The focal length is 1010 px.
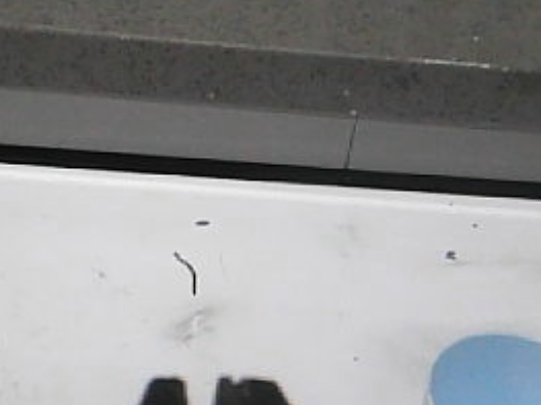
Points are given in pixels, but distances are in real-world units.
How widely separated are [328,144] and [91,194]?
148mm

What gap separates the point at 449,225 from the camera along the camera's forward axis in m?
0.616

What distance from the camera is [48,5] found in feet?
1.900

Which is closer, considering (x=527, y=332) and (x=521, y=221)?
(x=527, y=332)

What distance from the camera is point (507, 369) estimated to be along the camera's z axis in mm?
437

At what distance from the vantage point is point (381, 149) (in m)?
0.628

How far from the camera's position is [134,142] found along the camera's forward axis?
619 millimetres

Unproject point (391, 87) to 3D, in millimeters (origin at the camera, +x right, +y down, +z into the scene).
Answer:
(70, -66, 587)

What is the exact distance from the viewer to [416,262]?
1.920 ft

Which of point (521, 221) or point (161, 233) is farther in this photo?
point (521, 221)

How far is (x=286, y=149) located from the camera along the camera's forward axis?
62.6 cm

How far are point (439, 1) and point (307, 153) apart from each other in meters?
0.126

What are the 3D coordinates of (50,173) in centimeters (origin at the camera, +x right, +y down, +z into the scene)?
(-13.4, -1.8, 60.9)

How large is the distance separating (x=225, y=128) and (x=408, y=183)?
0.127m

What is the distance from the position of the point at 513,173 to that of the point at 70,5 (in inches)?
11.48

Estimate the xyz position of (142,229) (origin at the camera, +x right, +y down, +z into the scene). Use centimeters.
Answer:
(-7.4, 1.5, 57.9)

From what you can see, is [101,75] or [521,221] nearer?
[101,75]

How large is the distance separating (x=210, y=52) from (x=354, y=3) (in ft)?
0.355

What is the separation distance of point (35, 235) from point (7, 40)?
0.111 metres

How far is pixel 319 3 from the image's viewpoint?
2.034 ft

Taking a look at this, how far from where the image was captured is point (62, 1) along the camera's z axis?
58.6 cm
